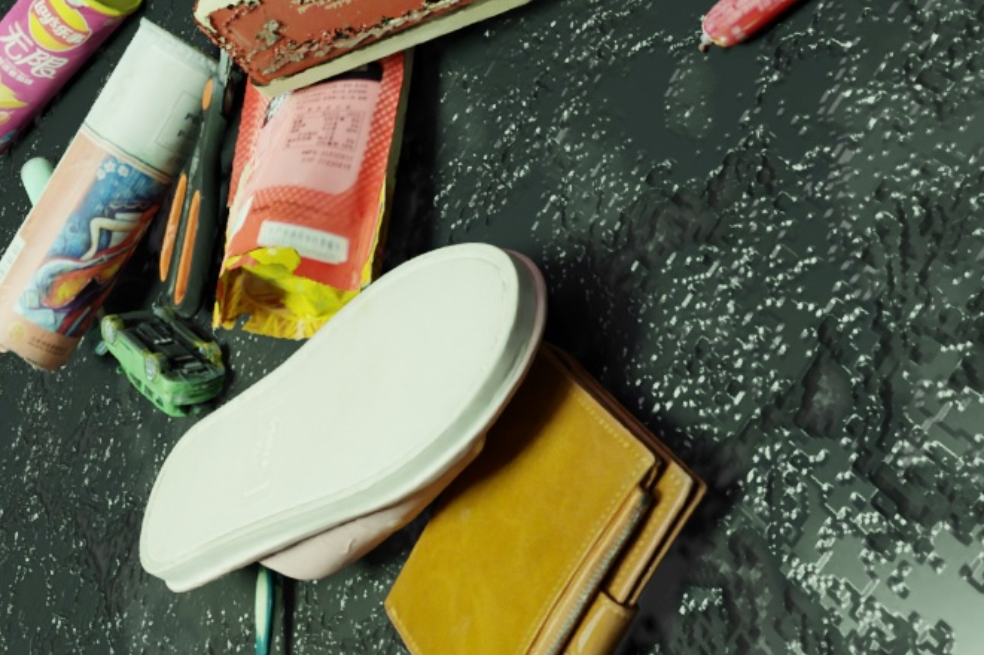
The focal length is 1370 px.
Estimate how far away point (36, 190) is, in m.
0.92
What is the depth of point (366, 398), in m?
0.58
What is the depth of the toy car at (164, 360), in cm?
77.0
